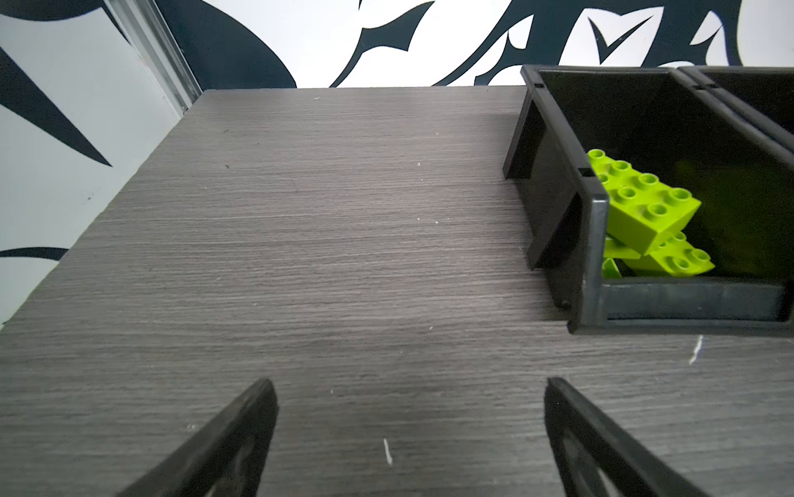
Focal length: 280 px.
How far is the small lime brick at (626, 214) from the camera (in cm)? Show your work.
True size ≈ 4.0 cm
Opposite edges: (616, 238), (646, 173)
Size in pixels = √((646 − 616)² + (238 − 173)²) = 72 px
Depth = focal length × true size / size in pixels = 280 × 4.0 / 72 = 15.6 cm
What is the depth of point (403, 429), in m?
0.142
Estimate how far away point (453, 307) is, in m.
0.182
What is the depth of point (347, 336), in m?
0.172
